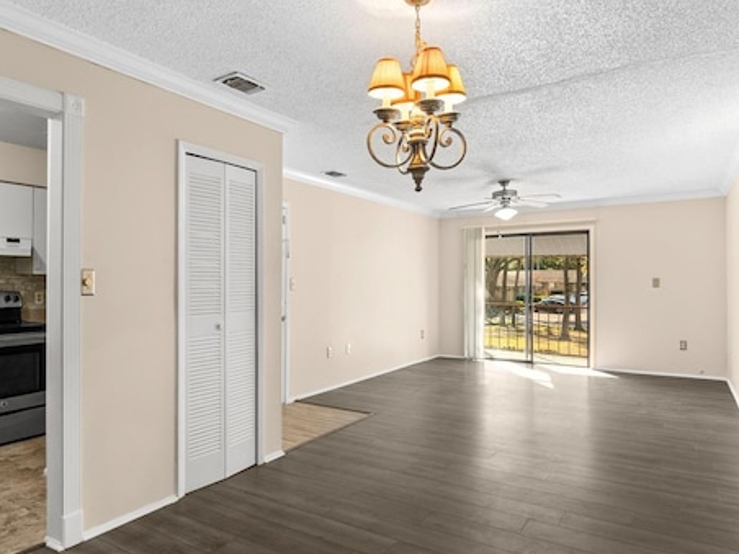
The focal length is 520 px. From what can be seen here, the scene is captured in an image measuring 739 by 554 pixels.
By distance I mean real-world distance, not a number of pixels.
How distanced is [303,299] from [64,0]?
13.2 feet

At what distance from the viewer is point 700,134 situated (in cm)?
437

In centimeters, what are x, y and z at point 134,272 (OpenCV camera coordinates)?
(-132, -3, 282)

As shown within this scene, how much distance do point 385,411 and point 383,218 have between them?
3.10m

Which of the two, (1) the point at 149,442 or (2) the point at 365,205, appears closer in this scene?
(1) the point at 149,442

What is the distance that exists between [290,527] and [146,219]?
6.18 feet

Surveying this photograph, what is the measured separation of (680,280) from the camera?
7295 millimetres

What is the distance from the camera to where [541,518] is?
2927mm

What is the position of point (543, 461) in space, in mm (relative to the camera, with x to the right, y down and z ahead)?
(1260, 1349, 3849)

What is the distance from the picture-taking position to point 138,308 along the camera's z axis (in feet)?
9.32

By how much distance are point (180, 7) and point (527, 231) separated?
7000 millimetres

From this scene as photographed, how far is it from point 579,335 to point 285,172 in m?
5.24

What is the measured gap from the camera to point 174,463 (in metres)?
3.06

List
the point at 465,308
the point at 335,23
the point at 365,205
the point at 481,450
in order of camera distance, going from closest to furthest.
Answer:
1. the point at 335,23
2. the point at 481,450
3. the point at 365,205
4. the point at 465,308

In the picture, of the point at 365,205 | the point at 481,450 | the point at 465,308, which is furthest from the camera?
the point at 465,308

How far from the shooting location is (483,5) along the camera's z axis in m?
2.31

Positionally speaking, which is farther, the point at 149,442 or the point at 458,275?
the point at 458,275

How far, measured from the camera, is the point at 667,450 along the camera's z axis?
13.7ft

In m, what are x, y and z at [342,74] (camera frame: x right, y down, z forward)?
(-0.16, -1.19, 3.05)

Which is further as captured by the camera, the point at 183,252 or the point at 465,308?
the point at 465,308

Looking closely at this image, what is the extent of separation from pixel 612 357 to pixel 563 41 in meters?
6.12

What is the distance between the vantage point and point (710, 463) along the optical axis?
3.88 meters

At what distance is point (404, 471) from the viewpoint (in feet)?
11.9
